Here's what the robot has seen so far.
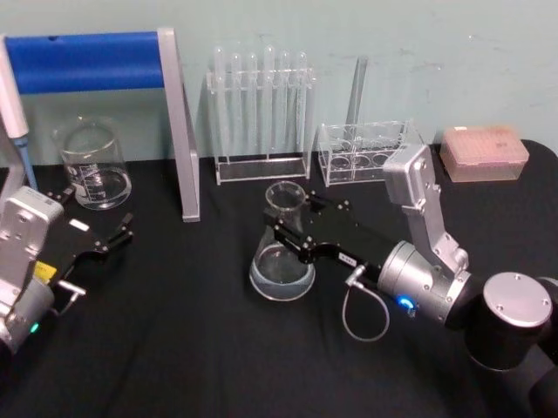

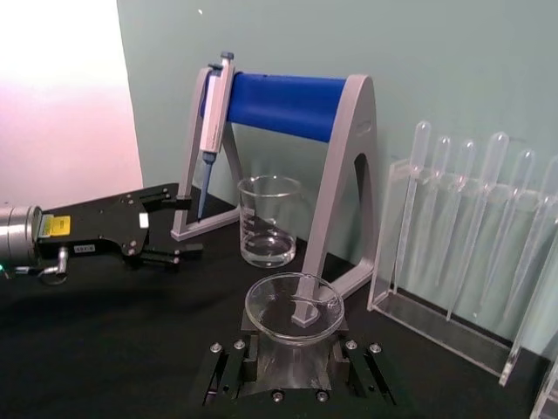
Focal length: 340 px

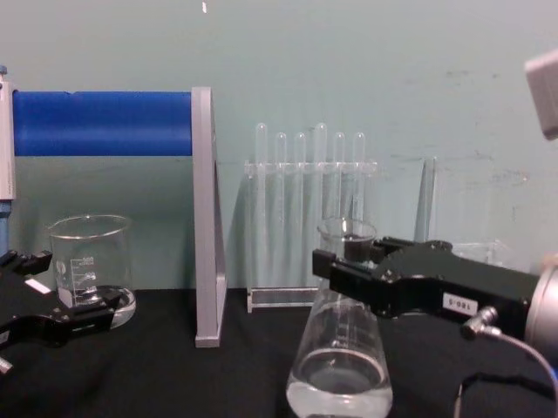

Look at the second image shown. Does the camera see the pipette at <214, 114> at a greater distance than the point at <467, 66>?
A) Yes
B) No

A

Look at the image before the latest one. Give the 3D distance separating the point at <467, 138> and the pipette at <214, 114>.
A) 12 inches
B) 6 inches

A

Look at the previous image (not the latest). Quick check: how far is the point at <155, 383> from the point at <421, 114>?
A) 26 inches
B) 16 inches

B

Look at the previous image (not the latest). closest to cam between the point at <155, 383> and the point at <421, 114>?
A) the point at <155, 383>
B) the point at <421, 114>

A

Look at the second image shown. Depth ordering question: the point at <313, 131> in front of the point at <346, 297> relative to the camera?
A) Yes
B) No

A

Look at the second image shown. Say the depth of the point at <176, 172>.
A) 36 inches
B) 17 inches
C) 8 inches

A

